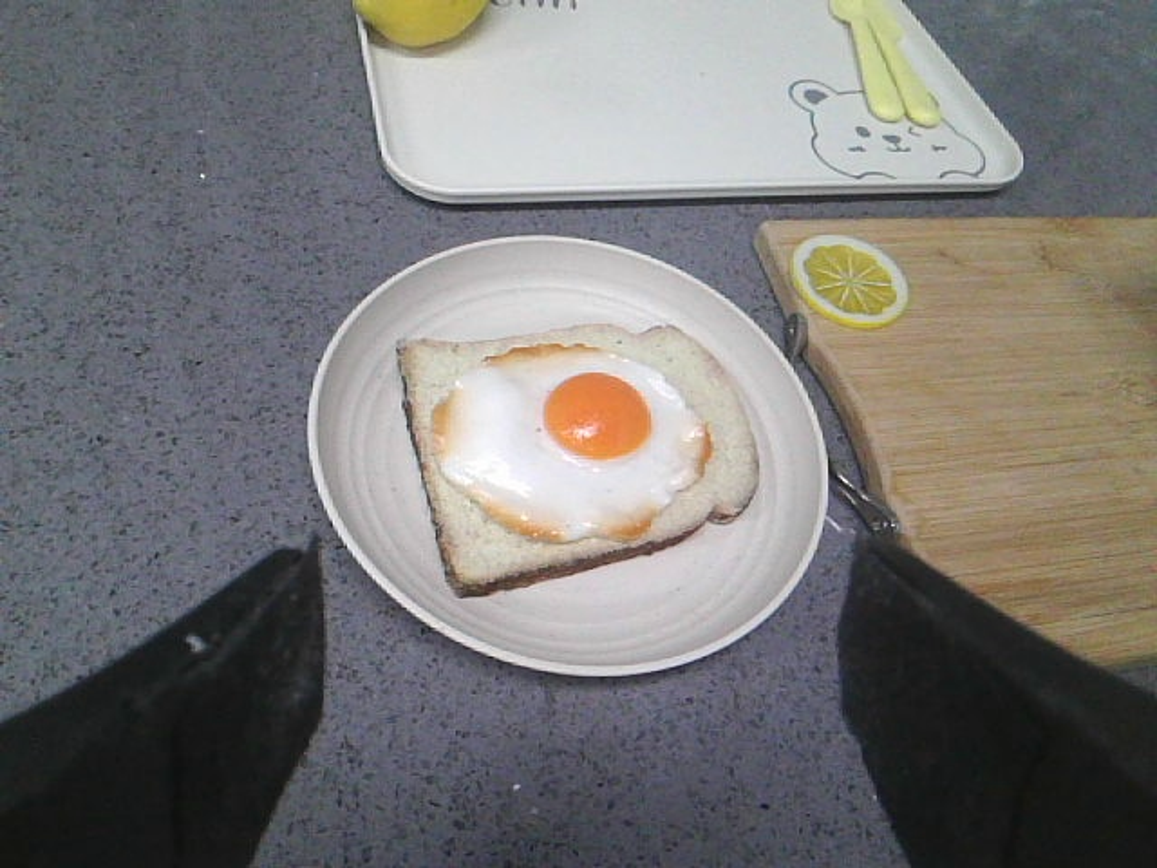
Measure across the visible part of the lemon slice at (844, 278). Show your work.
Physical size: about 5.9 cm
Edges: (794, 253), (904, 308)
Size in pixels = sqrt((904 - 794)^2 + (308 - 253)^2) = 123 px
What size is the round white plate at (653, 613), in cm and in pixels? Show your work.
Physical size: about 19.4 cm
Edges: (332, 338), (801, 572)
Size in pixels = sqrt((801 - 332)^2 + (572 - 338)^2) = 524 px
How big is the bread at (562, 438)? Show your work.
Physical size: about 13.3 cm
Edges: (422, 474), (738, 395)
Size in pixels = sqrt((738 - 422)^2 + (474 - 395)^2) = 326 px
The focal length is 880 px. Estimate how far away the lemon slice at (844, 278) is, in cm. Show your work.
Depth = focal length * physical size / size in pixels = 880 * 5.9 / 123 = 42.2 cm
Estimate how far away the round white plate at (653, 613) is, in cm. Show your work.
Depth = focal length * physical size / size in pixels = 880 * 19.4 / 524 = 32.6 cm
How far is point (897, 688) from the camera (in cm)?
9.4
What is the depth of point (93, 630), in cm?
28.4
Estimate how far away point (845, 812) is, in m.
0.293
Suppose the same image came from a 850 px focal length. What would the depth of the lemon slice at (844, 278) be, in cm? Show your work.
Depth = focal length * physical size / size in pixels = 850 * 5.9 / 123 = 40.8 cm
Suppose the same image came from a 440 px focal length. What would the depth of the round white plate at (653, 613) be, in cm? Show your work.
Depth = focal length * physical size / size in pixels = 440 * 19.4 / 524 = 16.3 cm
